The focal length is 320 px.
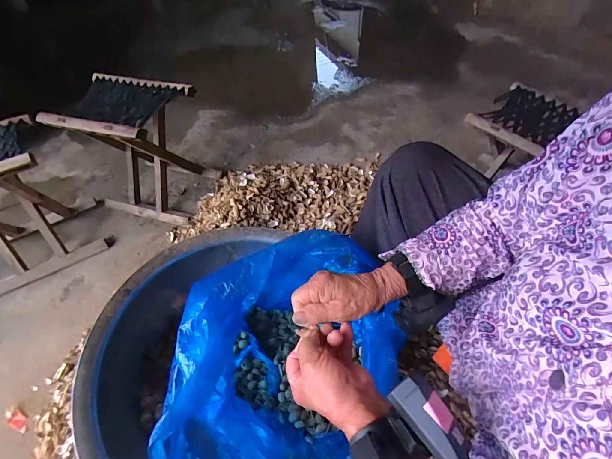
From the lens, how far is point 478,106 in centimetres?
116.9

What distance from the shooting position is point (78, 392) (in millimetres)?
439

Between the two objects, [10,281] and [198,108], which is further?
[198,108]

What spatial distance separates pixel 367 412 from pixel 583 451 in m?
0.149

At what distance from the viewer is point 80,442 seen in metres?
0.401

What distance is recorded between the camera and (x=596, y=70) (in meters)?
1.192

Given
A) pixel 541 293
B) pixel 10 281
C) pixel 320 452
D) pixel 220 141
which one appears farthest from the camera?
pixel 220 141

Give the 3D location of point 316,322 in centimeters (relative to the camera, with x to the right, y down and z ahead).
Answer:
(1.2, 10.7, 37.1)

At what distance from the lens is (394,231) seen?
50.3 centimetres

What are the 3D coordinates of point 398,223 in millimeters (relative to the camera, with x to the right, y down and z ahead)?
(138, -9, 480)

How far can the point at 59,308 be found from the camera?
32.39 inches

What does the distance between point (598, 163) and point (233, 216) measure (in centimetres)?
74.4

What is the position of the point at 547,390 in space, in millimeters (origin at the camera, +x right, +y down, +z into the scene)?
(181, 121, 241)

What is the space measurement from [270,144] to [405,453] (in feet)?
3.413

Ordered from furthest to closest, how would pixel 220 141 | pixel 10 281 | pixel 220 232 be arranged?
pixel 220 141 → pixel 10 281 → pixel 220 232

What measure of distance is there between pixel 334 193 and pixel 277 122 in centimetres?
44.8

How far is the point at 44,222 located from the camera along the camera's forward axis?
0.874m

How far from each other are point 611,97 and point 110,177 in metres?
1.270

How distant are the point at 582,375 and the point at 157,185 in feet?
3.306

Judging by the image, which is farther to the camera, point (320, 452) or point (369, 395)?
point (320, 452)

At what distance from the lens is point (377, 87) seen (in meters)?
1.204

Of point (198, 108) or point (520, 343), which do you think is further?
point (198, 108)

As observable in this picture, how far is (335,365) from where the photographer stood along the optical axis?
0.321 meters
